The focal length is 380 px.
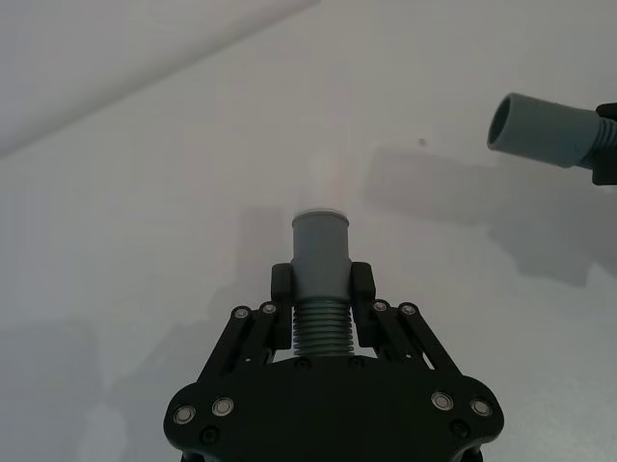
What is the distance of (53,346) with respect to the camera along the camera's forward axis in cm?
14.4

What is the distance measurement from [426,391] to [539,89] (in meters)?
0.231

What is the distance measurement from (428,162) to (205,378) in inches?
6.19

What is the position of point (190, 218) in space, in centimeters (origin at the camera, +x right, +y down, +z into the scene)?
(-5.4, -0.7, 17.4)

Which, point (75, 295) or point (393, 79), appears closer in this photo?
point (75, 295)

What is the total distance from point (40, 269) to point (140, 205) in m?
0.048

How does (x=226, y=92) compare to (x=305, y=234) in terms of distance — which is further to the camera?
(x=226, y=92)

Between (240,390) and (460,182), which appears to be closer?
(240,390)

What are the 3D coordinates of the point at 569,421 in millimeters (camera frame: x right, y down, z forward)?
(108, 78, 155)

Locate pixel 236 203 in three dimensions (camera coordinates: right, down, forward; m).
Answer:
(-0.033, -0.014, 0.179)

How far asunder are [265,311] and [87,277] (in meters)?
0.081

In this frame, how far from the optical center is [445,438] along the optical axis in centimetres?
8.2

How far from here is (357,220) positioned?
183 millimetres

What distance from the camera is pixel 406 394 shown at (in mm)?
91

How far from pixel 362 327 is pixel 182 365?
2.82 inches

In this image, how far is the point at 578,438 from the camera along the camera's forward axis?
0.502 feet

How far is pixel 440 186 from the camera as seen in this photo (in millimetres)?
198

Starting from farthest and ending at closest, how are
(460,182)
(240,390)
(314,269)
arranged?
1. (460,182)
2. (314,269)
3. (240,390)

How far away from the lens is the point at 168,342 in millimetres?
150

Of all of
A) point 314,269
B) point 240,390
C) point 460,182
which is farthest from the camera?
point 460,182

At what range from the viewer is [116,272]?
15.9 centimetres

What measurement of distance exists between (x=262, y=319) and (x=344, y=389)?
1.76 inches

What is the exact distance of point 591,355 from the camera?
0.555 ft
